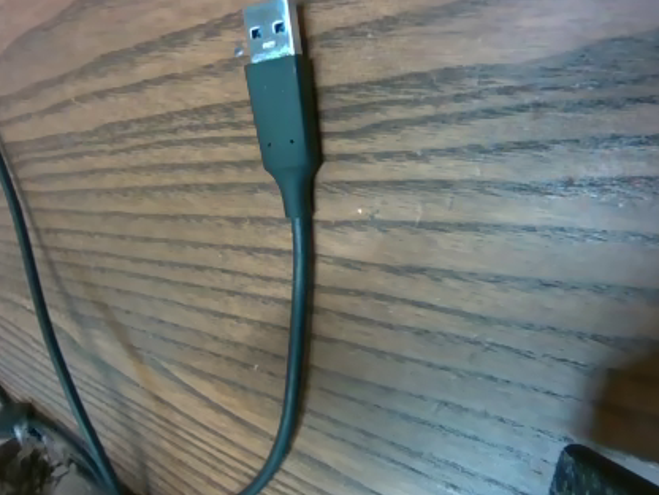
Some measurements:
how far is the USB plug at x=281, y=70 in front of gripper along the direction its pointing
2.1 inches
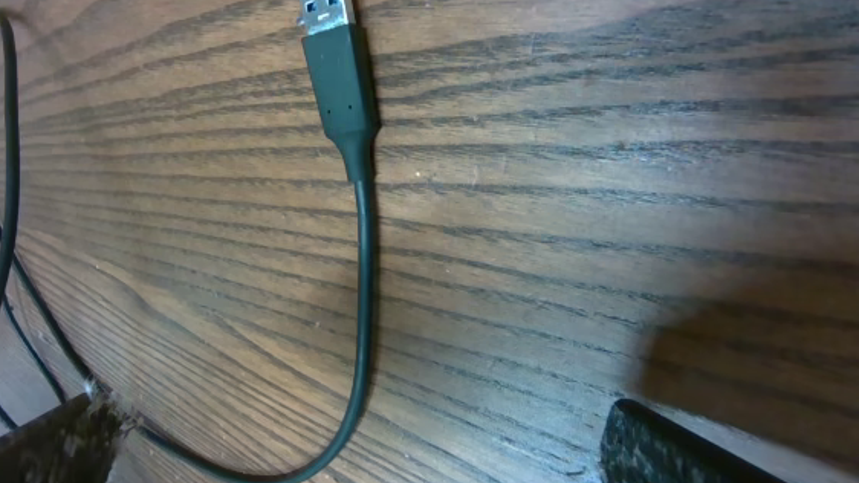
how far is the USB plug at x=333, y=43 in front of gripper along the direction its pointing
2.1 inches
